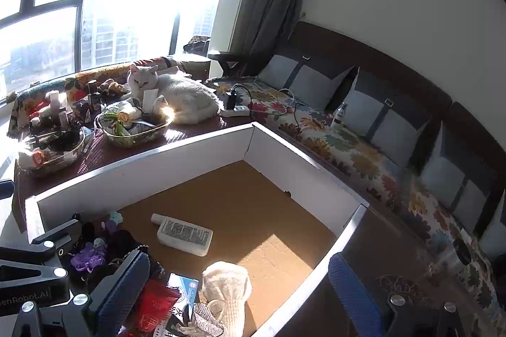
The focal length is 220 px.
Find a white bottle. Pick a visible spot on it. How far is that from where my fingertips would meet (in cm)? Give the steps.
Where the fingertips would meet: at (238, 250), depth: about 12.9 cm
White bottle: at (186, 234), depth: about 33.1 cm
Ahead = object depth - fingertip depth = 33.1 - 12.9 = 20.2 cm
Right of the fingertips: about -8.0 cm
Down from the fingertips: about 3.3 cm
Distance = sqrt(ahead^2 + right^2 + down^2) = sqrt(20.2^2 + (-8.0)^2 + 3.3^2) = 22.0 cm
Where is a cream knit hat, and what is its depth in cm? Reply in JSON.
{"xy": [228, 289], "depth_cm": 25.5}
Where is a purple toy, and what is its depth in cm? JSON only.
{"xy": [88, 259], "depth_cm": 22.7}
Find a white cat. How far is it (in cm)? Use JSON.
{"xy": [170, 92], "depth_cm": 78.4}
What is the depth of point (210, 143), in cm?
41.7
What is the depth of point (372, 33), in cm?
99.6
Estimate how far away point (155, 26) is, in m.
2.248
